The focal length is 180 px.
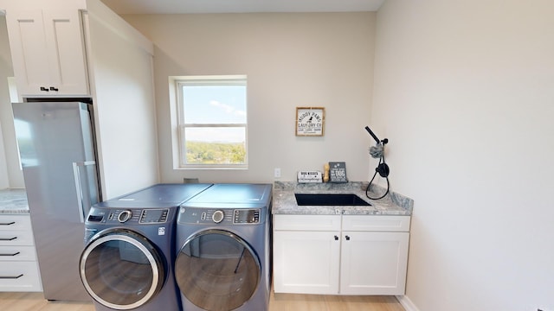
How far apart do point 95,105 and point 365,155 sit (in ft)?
8.53

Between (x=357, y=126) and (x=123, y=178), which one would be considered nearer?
(x=123, y=178)

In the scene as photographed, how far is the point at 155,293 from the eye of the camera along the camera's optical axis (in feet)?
4.18

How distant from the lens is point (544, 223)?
2.44 ft

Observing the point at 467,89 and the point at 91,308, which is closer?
the point at 467,89

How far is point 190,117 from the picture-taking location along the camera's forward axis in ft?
7.43

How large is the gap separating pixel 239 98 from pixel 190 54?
0.70m

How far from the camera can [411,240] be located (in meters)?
1.49

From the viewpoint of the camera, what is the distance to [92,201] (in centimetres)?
146

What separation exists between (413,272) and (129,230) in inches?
86.1

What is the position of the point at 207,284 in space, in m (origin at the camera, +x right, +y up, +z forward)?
(-0.50, -0.93, 1.29)

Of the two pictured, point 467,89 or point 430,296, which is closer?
point 467,89

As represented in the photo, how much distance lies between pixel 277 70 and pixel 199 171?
4.90ft

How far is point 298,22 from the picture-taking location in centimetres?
196

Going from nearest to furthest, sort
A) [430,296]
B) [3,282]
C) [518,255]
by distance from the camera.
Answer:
[518,255] → [430,296] → [3,282]

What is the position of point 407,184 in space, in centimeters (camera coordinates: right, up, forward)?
(110, -25, 153)

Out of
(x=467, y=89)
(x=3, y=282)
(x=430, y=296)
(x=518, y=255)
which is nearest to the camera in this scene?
(x=518, y=255)

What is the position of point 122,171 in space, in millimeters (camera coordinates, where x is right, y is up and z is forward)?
(-1437, -149, 1677)

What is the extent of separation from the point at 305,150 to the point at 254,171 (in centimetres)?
65

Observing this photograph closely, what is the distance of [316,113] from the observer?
205cm

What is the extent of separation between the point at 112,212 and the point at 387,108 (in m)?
2.48

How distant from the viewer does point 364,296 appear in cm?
166

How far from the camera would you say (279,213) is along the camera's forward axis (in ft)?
4.99
